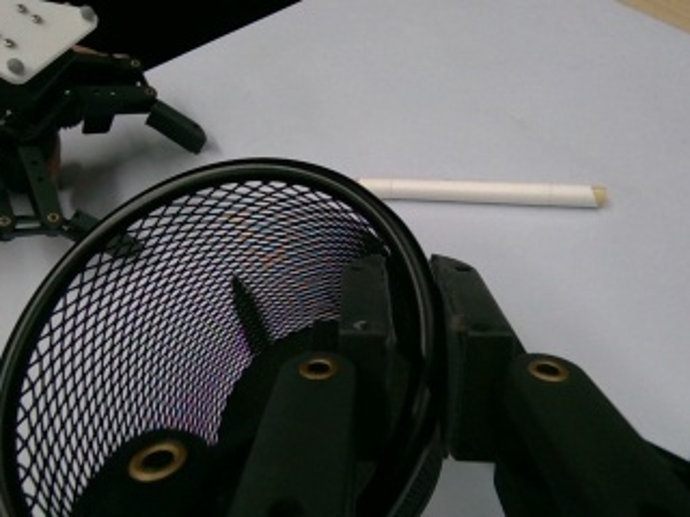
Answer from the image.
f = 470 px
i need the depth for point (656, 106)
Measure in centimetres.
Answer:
About 29.2 cm.
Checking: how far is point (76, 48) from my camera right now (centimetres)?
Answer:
About 30.2 cm.
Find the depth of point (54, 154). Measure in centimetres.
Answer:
About 30.2 cm.
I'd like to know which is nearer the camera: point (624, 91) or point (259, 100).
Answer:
Point (624, 91).
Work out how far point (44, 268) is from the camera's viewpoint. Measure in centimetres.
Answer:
About 30.9 cm.
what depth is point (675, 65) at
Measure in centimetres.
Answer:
About 30.9 cm.
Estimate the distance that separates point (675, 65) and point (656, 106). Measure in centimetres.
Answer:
About 4.6 cm.
